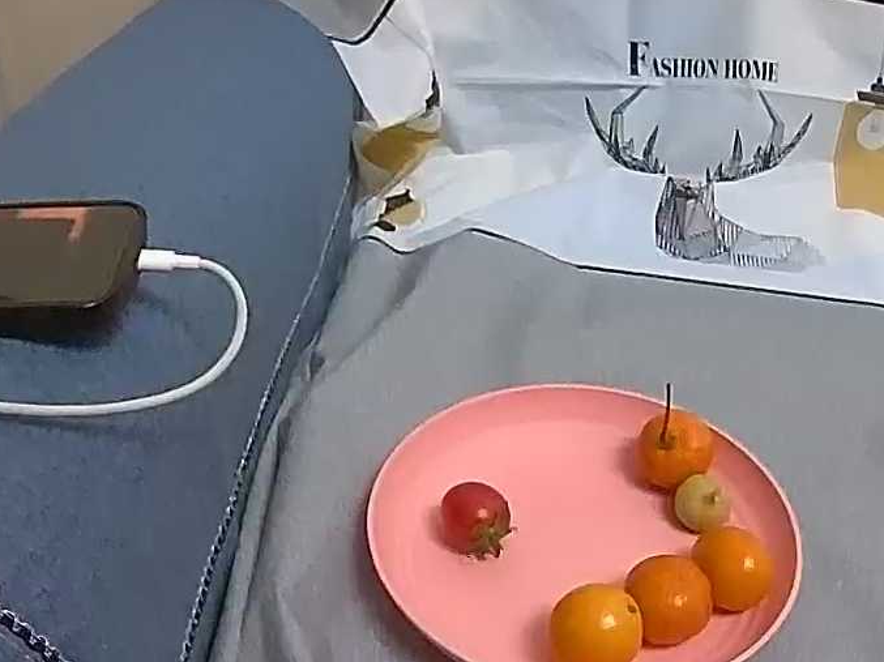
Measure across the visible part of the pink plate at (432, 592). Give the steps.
True size: about 19.9 cm
Opposite edges: (367, 544), (799, 544)
Size in pixels = 799 - 367 = 432 px
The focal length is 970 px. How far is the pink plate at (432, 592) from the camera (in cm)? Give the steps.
Depth = focal length * true size / size in pixels = 970 * 19.9 / 432 = 44.7 cm
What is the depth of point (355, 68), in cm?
65.1
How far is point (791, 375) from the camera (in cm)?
57.7
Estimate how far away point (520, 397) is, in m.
0.51
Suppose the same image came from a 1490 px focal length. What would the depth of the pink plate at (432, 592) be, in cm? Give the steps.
Depth = focal length * true size / size in pixels = 1490 * 19.9 / 432 = 68.6 cm
